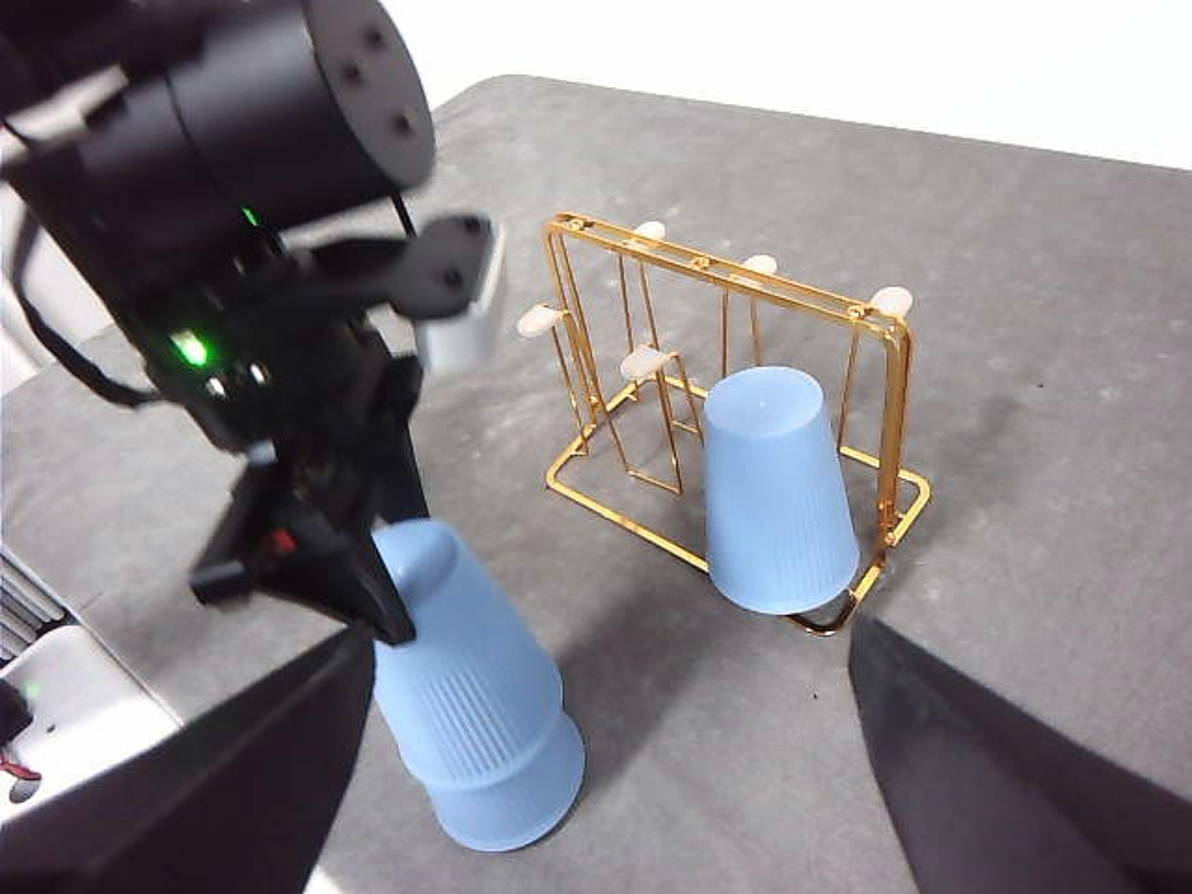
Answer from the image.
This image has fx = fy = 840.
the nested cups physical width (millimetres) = 79
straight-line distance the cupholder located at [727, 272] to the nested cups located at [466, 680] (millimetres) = 237
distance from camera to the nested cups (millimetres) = 355
